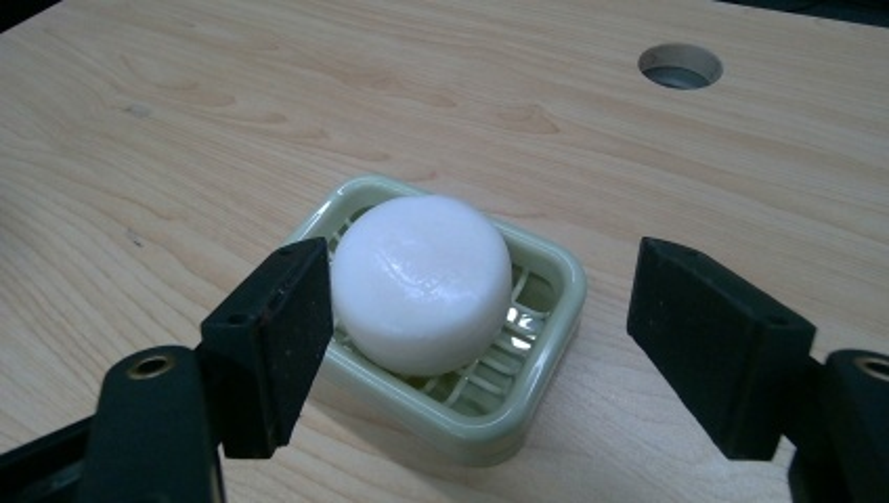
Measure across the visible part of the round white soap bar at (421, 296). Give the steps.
Physical size ~ 6.6 cm
Endpoints: (421, 195), (421, 376)
Apparent size = 376 - 195 = 181 px
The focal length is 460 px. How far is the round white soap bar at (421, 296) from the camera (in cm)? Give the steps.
Distance = focal length * physical size / apparent size = 460 * 6.6 / 181 = 16.8 cm
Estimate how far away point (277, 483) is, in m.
0.172
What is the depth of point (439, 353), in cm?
15.0
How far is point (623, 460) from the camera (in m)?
0.164
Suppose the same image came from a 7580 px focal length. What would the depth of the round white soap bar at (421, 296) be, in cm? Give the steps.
Distance = focal length * physical size / apparent size = 7580 * 6.6 / 181 = 276.4 cm
